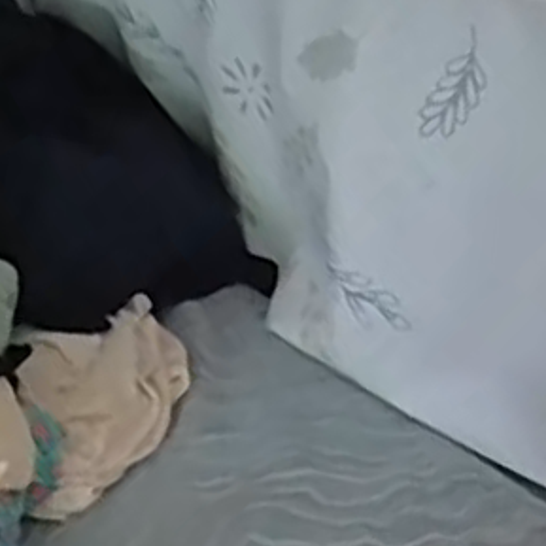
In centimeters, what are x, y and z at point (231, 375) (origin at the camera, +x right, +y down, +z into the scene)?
(-3.1, 7.7, 84.3)

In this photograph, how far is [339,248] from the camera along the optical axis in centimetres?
77.2

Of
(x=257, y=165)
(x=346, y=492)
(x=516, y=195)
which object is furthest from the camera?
(x=257, y=165)

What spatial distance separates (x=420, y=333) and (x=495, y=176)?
5.59 inches

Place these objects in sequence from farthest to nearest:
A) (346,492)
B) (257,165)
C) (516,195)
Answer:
1. (257,165)
2. (346,492)
3. (516,195)

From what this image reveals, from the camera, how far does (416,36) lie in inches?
26.39

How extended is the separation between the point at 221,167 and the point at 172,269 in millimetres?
97

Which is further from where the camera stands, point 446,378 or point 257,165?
point 257,165

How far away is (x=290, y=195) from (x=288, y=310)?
0.094 meters

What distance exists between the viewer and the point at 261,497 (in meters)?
0.738

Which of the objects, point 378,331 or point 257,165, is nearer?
point 378,331

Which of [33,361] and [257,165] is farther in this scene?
[257,165]

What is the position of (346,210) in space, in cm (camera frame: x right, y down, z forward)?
(5.1, -4.3, 75.5)

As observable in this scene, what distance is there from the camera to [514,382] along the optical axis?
2.505 feet

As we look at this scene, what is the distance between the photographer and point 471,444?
0.808 meters

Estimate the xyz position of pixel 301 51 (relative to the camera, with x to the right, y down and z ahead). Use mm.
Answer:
(19, -149, 743)

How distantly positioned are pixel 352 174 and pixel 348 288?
86 millimetres

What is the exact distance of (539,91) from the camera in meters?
0.630

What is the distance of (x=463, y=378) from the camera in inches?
30.78

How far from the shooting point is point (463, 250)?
72.6 centimetres

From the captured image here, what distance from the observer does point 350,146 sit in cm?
73.6

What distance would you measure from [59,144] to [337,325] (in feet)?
0.908

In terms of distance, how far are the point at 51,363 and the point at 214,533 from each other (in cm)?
15.4
